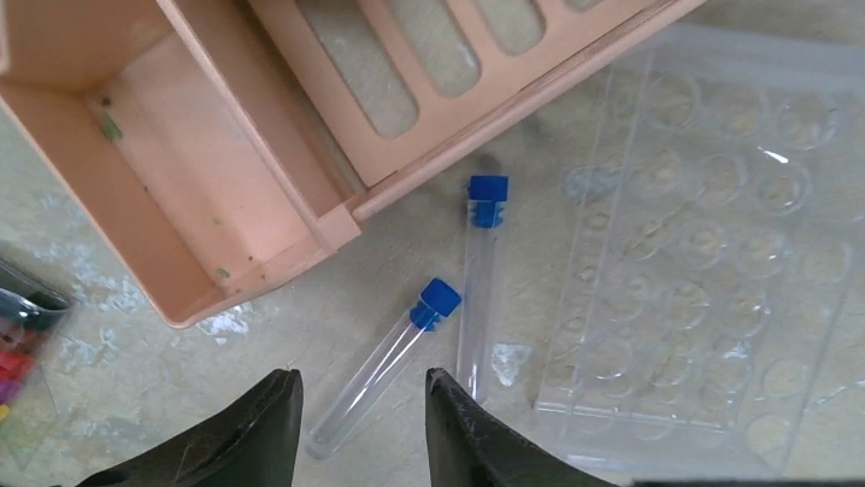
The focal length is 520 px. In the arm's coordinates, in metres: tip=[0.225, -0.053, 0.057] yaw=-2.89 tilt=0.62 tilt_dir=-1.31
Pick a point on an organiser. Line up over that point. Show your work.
Organiser: pixel (730, 185)
Spot straight below the gripper: (367, 333)
Gap right in the image ≈ 0.126 m
Gap up in the image ≈ 0.056 m
Image right, in the arm's axes = (cos(yaw), sin(yaw)) = (cos(-2.89), sin(-2.89)) = (-0.969, -0.249)
Image up, in the arm's axes = (-sin(yaw), cos(yaw)) = (0.249, -0.969)
Move = gap right · image right + gap up · image up = 0.126 · (-0.969, -0.249) + 0.056 · (0.249, -0.969) = (-0.108, -0.086) m
Goal = tip + move = (0.225, -0.053) + (-0.108, -0.086) = (0.117, -0.139) m
Distance to move = √((-0.108)² + (-0.086)²) = 0.138 m
Lined up to begin with (within 0.02 m)? 0.138 ≥ 0.02, so no
